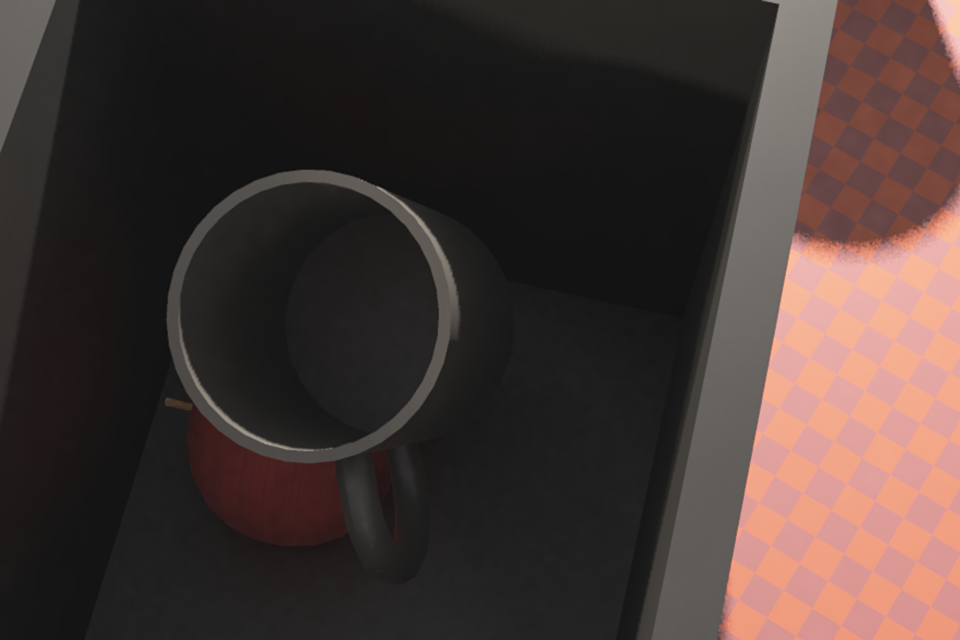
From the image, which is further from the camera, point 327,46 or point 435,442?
point 435,442

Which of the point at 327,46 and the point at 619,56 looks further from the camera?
the point at 327,46

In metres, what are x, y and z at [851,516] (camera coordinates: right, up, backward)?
(0.128, -0.068, -0.626)

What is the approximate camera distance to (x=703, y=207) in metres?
0.561

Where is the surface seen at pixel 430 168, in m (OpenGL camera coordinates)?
(-0.016, 0.048, -0.580)

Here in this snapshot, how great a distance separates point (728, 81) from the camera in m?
0.486

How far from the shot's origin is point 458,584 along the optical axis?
61.4 cm

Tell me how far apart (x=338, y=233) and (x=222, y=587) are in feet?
0.451

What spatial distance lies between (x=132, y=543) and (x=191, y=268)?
184 millimetres

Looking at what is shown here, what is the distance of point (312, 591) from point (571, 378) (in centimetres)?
11.7

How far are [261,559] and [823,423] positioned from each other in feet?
0.659

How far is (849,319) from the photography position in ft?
2.138

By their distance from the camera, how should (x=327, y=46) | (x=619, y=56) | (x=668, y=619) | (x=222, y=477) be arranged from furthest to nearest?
(x=222, y=477) → (x=327, y=46) → (x=619, y=56) → (x=668, y=619)

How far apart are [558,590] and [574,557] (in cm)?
1.3

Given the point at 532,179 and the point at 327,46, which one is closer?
the point at 327,46

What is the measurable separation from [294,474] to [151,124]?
11.5 cm

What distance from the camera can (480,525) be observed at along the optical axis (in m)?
0.621

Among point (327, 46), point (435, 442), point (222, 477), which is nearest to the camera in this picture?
point (327, 46)

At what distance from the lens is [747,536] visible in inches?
24.53

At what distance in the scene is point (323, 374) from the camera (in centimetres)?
55.4

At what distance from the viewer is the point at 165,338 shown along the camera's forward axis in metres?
0.626

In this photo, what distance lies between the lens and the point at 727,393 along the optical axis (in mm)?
410

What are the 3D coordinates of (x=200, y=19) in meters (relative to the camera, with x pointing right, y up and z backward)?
(-0.080, 0.086, -0.523)
